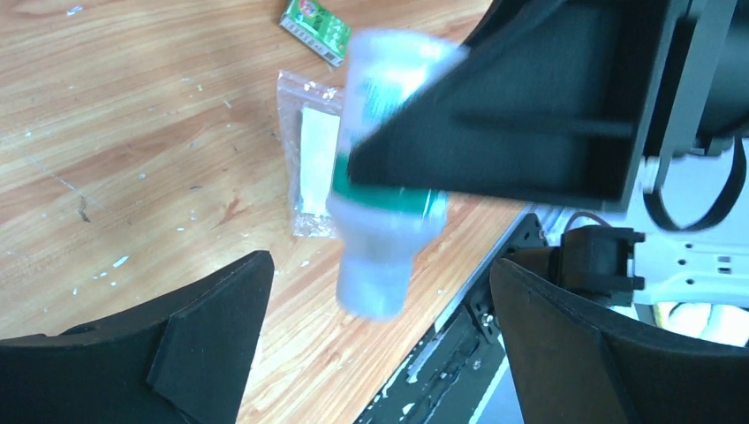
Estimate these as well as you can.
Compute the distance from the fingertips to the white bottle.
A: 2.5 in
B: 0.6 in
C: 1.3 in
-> C: 1.3 in
